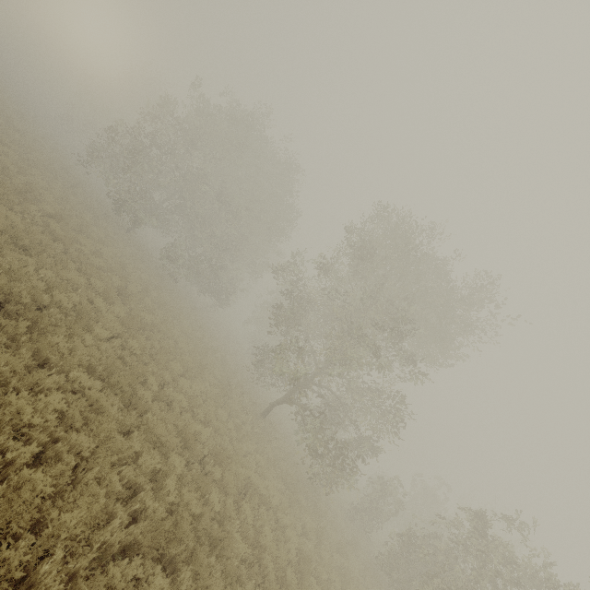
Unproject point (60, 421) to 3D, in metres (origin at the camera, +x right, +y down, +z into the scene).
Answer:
(-4.55, 2.46, 5.73)

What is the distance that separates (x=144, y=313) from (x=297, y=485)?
1130cm

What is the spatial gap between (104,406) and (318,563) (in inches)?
373

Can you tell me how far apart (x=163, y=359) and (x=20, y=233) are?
6249mm

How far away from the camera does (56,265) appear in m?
9.73

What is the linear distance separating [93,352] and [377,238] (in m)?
14.8

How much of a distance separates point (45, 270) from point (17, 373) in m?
4.78

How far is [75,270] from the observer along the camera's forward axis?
445 inches

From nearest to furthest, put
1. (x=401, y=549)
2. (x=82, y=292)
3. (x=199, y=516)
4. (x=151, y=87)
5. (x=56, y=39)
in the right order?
(x=199, y=516)
(x=82, y=292)
(x=401, y=549)
(x=151, y=87)
(x=56, y=39)

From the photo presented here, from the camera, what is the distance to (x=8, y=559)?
3678mm

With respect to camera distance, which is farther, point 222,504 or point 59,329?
point 222,504

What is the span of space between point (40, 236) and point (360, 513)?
2325 centimetres

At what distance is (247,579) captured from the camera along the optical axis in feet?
23.6

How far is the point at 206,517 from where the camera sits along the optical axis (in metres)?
6.73

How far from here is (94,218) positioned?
21.1 metres

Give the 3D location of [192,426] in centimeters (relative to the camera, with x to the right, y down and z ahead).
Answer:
(-325, 416, 934)

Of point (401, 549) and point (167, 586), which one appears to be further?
point (401, 549)

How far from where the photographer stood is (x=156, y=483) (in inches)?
264

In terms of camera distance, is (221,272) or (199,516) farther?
(221,272)

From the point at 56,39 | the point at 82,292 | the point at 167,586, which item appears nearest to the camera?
the point at 167,586

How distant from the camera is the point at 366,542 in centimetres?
1769

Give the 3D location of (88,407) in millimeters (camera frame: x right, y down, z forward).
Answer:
(-4455, 2442, 6379)
